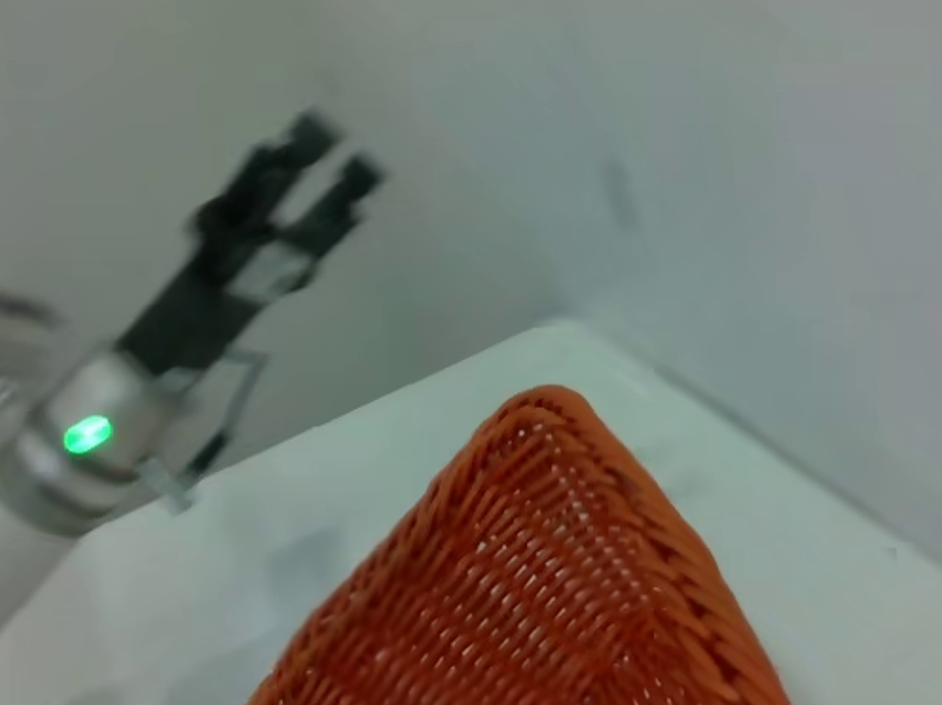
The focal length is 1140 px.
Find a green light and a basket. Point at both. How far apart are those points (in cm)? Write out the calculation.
Green light: at (88, 434), depth ≈ 48.9 cm
Basket: at (533, 683), depth ≈ 49.1 cm
Offset in the image plane ≈ 21.6 cm
Depth offset = 49.1 − 48.9 = 0.2 cm
Total distance = √(offset in the image plane² + depth offset²) = √(21.6² + 0.2²) = 21.6 cm
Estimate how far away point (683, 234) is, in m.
0.63
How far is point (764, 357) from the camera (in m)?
0.61
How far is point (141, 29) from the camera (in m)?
0.92
